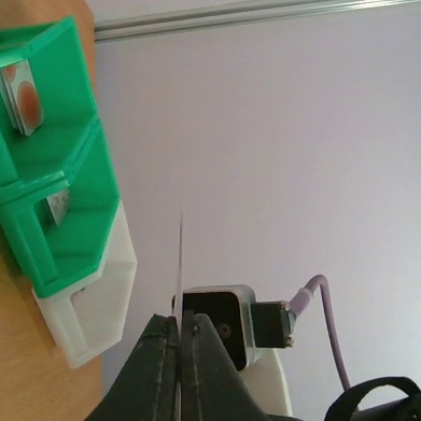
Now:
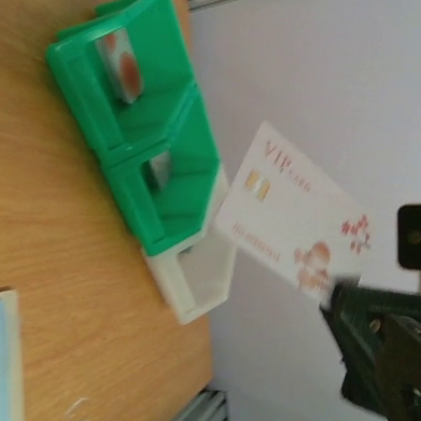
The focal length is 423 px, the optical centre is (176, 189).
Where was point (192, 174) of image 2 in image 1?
[90, 210]
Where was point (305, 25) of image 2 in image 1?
[206, 69]
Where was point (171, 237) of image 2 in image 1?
[65, 278]
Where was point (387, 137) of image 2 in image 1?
[275, 180]
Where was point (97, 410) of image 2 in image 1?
out of view
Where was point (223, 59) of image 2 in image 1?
[127, 93]
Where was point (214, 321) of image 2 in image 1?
[107, 359]
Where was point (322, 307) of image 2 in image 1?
moved
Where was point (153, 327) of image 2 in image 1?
[41, 374]
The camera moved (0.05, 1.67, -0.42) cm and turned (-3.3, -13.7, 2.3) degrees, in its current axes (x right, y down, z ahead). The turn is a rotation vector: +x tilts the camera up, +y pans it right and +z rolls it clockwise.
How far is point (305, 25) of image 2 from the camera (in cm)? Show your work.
Match in image 1: (206, 69)
Lens distortion: small
Corrected for the turn = (206, 69) rotated by (3.3, 13.7, -2.3) degrees = (307, 33)
Disparity in y = 33 - 25 = 8 px, too small to triangulate
Depth ~ 73.3 cm
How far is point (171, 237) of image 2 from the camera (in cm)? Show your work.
Match in image 1: (65, 278)
Lens distortion: small
Corrected for the turn = (65, 278) rotated by (3.3, 13.7, -2.3) degrees = (172, 253)
Disparity in y = 253 - 237 = 16 px
Pixels from centre = 253 - 189 = 64 px
Depth = (focal length * move down - pixels from centre * move ahead) / disparity = (423 * 1.67 - 64 * (-0.42)) / 16 = (706.41 - (-26.88)) / 16 = 733.29 / 16 = 45.8 cm
